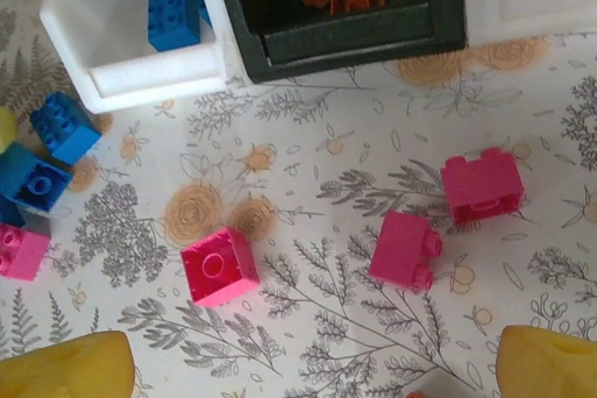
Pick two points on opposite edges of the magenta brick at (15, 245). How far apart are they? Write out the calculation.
Actual size ~ 3.0 cm
Opposite edges: (3, 275), (22, 229)
Apparent size = sqrt((22 - 3)**2 + (275 - 229)**2) = 50 px
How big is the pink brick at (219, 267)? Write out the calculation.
Actual size ~ 3.6 cm
Opposite edges: (189, 282), (251, 253)
Apparent size = sqrt((251 - 189)**2 + (282 - 253)**2) = 68 px
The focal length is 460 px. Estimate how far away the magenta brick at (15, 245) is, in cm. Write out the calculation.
Depth = focal length * actual size / apparent size = 460 * 3.0 / 50 = 27.6 cm
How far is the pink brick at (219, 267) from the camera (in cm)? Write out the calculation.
Depth = focal length * actual size / apparent size = 460 * 3.6 / 68 = 24.4 cm
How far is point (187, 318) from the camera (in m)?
0.26
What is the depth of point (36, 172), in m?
0.31
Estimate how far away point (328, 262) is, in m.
0.24
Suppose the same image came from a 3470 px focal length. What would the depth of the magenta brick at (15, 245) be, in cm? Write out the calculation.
Depth = focal length * actual size / apparent size = 3470 * 3.0 / 50 = 208.2 cm
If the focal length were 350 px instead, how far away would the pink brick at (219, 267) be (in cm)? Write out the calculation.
Depth = focal length * actual size / apparent size = 350 * 3.6 / 68 = 18.5 cm
